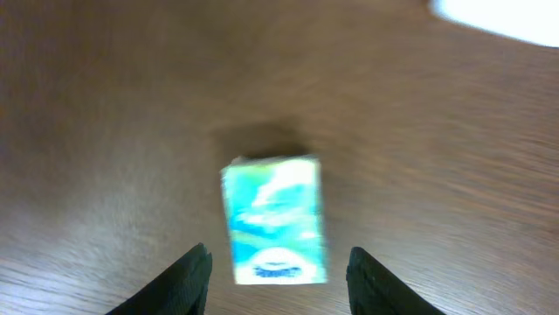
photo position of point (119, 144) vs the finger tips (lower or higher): Higher.
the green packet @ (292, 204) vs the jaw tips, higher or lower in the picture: Higher.
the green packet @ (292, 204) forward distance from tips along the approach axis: 4 cm.
